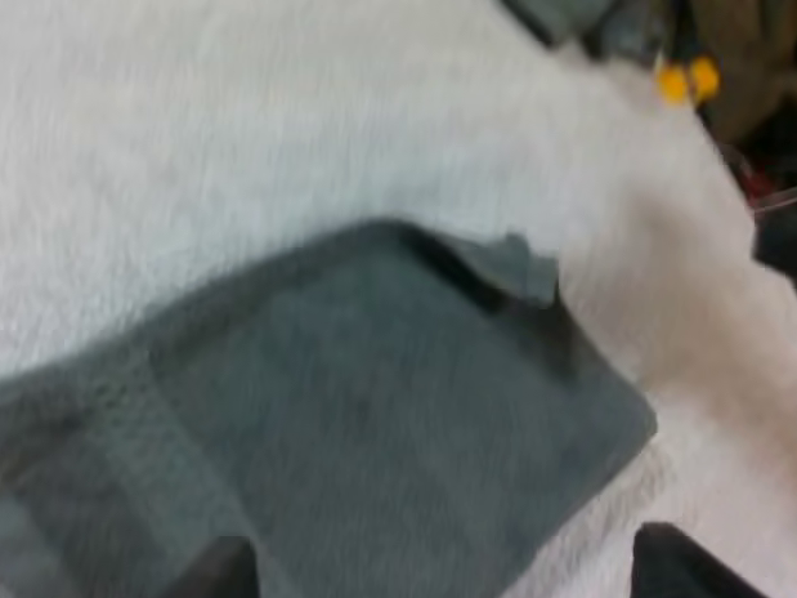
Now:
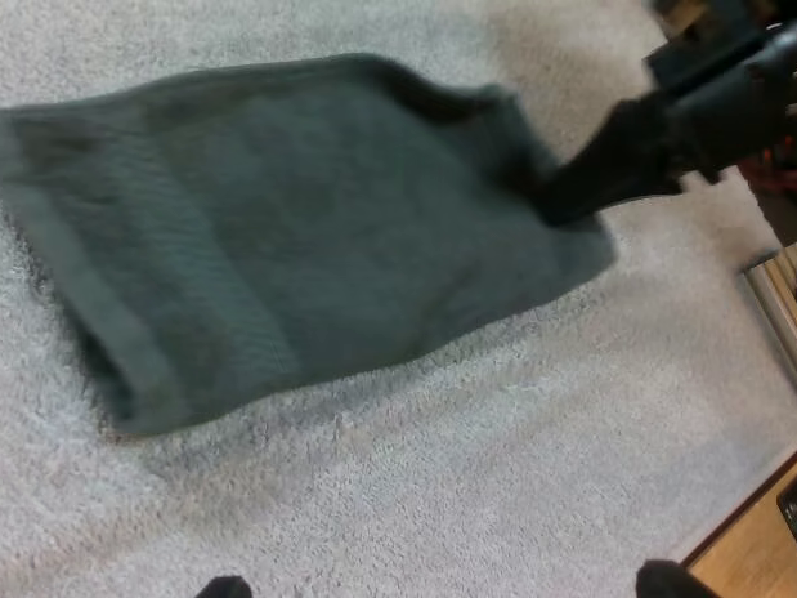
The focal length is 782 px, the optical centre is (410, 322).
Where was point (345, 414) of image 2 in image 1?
out of view
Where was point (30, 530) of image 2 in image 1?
out of view
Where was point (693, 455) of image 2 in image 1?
out of view
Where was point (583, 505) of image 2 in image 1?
out of view
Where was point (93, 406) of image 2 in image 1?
out of view
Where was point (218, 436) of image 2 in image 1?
out of view
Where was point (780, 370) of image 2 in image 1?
out of view
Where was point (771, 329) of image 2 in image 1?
out of view
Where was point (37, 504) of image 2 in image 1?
out of view
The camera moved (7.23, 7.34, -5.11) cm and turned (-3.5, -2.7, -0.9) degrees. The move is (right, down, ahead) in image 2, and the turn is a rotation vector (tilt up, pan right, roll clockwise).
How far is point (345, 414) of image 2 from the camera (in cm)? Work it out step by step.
Same point in image 1: out of view, so can't triangulate
Depth by eye ≈ 33.2 cm
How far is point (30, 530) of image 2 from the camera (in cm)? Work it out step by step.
Same point in image 1: out of view, so can't triangulate
Depth by eye ≈ 24.9 cm
